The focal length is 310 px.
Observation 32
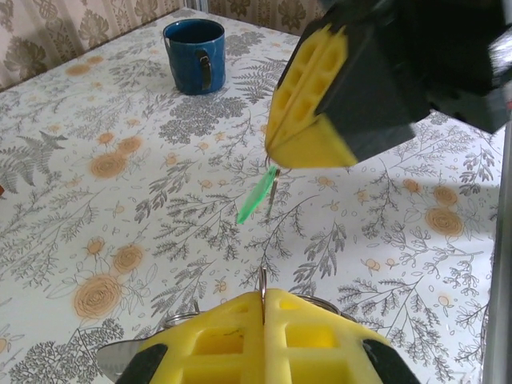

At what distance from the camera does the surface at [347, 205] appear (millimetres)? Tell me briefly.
Maybe 353 mm.
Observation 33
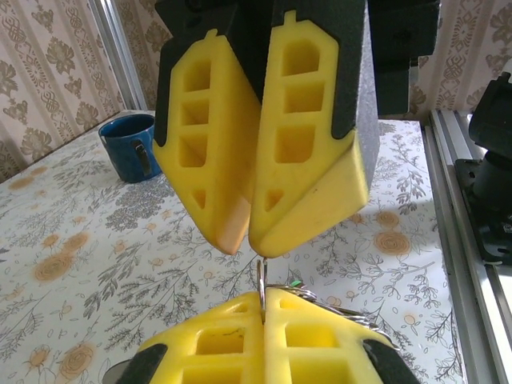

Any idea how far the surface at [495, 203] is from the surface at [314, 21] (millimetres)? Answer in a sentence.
The distance is about 379 mm.
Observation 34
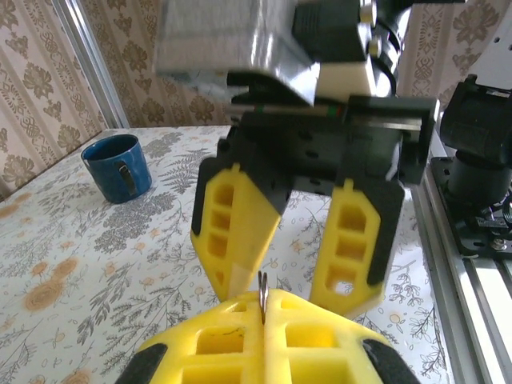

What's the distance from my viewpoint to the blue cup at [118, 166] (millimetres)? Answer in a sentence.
It's about 466 mm away.
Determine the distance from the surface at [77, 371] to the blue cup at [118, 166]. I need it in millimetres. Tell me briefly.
Straight line: 275 mm.
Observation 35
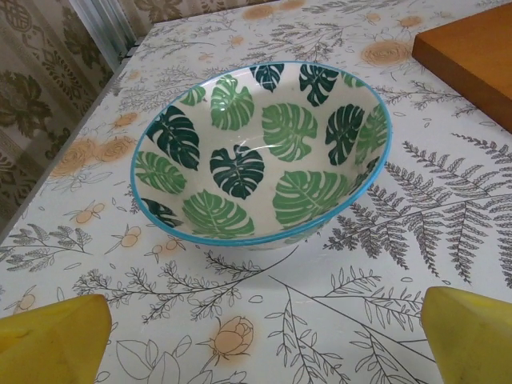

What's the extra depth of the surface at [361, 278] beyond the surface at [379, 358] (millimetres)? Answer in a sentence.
The surface at [361, 278] sits 22 mm further back.
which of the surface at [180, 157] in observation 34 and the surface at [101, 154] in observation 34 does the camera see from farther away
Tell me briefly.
Farther: the surface at [180, 157] in observation 34
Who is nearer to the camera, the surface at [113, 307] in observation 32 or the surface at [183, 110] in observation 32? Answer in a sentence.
The surface at [113, 307] in observation 32 is closer to the camera.
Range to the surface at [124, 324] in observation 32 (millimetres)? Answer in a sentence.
The depth is 263 mm.
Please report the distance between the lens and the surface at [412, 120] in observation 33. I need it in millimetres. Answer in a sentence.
The surface at [412, 120] in observation 33 sits about 653 mm away.
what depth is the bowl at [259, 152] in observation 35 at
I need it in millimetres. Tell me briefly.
Close to 202 mm.
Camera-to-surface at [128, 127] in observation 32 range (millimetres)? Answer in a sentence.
I'd estimate 437 mm.
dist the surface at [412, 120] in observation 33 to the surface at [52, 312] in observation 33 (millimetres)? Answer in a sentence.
That's roughly 691 mm.
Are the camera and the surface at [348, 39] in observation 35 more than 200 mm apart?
Yes.
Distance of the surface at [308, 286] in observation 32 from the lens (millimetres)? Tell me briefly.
289 mm, roughly.
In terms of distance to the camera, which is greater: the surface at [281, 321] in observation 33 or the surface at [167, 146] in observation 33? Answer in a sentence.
The farther one is the surface at [167, 146] in observation 33.
